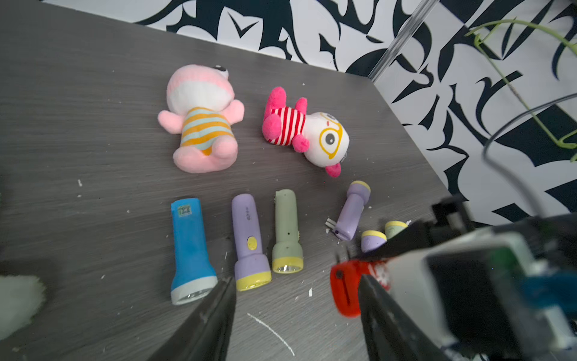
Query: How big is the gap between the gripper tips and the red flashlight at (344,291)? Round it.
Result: 0.08 m
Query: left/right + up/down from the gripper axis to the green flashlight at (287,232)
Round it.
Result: left: 0.01 m; down: 0.12 m
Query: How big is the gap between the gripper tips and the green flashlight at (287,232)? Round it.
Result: 0.21 m
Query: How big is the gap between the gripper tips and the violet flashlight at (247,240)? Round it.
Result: 0.18 m
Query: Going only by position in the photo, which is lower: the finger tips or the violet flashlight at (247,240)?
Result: the finger tips
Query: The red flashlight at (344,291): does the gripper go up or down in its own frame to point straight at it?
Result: down
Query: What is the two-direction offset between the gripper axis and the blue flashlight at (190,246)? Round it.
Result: left: 0.12 m; down: 0.09 m
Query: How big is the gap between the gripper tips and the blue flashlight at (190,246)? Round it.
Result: 0.19 m
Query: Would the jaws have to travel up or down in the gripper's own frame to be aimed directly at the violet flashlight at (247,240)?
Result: down
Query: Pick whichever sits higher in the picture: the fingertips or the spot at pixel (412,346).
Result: the fingertips
